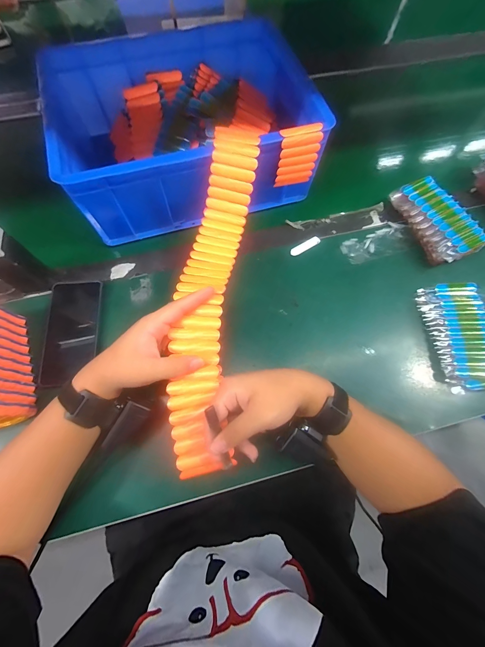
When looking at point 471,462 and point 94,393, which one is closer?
point 94,393

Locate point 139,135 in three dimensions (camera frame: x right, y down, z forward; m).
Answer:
(-0.191, -0.347, 0.504)

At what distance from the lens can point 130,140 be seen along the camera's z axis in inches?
20.04

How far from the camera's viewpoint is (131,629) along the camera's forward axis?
315 mm

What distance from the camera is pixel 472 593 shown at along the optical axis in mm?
221

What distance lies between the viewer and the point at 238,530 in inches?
17.02

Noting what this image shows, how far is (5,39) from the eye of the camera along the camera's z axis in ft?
2.26

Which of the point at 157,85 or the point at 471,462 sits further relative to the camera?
the point at 471,462

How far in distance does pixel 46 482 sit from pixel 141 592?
0.656 feet

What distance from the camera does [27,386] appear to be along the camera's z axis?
383mm

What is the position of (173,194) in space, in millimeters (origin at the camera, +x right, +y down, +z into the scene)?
(-109, -202, 428)

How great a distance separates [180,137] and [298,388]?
487 mm

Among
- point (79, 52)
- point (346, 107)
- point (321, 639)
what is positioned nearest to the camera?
point (321, 639)

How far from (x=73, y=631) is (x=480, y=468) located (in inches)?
30.10

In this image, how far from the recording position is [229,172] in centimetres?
38.9

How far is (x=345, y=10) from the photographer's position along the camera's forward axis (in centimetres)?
88.8

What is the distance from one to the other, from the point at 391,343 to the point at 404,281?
0.12 m

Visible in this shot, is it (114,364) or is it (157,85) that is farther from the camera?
(157,85)

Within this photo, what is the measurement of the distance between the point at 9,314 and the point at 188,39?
0.56 metres

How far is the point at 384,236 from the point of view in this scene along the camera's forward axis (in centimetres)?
50.1

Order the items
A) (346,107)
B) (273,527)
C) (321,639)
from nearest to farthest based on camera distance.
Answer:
(321,639) < (273,527) < (346,107)

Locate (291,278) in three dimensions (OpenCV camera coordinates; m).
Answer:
(0.085, -0.077, 0.467)

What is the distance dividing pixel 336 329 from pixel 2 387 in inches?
18.79
